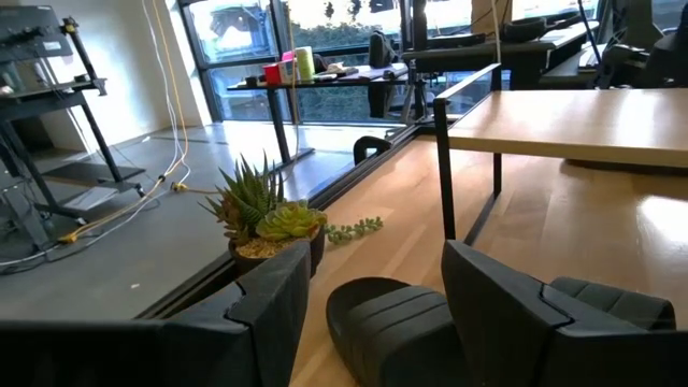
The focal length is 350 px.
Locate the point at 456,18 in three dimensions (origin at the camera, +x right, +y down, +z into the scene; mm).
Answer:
(435, -709, 1372)

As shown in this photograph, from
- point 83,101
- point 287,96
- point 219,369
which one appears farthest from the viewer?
point 287,96

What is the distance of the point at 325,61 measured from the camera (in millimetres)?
2861

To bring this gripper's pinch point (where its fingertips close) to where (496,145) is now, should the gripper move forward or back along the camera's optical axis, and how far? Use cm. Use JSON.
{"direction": "forward", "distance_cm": 17.0}

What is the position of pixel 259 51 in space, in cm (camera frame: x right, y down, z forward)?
(-115.5, -192.7, 456.6)

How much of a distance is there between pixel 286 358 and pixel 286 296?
0.50 inches

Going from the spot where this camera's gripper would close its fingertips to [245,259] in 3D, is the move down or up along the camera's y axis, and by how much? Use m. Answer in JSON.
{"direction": "down", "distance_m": 0.041}

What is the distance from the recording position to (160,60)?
15.465ft

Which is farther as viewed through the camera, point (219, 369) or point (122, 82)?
point (122, 82)

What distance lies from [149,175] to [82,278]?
1705 mm

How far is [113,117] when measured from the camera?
4.415 meters

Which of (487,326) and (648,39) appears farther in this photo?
(648,39)

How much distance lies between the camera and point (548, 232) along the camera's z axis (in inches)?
15.41

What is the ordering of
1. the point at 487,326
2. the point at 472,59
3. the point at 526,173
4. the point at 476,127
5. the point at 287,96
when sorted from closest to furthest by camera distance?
the point at 487,326, the point at 476,127, the point at 526,173, the point at 472,59, the point at 287,96

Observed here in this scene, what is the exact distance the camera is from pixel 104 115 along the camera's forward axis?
433.4 centimetres

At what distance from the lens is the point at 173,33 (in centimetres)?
468.2

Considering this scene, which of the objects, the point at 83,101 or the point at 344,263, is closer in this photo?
the point at 344,263

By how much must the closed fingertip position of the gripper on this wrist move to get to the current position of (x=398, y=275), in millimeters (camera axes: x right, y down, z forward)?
(43, 63, 251)

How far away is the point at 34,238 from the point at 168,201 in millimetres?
895

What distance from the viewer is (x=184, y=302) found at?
339 mm

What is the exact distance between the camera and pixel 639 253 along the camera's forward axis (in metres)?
0.341

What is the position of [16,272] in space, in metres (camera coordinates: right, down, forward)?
(-2.124, 0.486, 2.209)

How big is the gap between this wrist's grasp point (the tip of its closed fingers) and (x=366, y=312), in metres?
0.164

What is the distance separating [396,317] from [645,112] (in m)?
0.272

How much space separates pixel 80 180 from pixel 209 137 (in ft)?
5.372

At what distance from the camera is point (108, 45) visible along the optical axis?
4.186 metres

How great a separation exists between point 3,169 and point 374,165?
2989mm
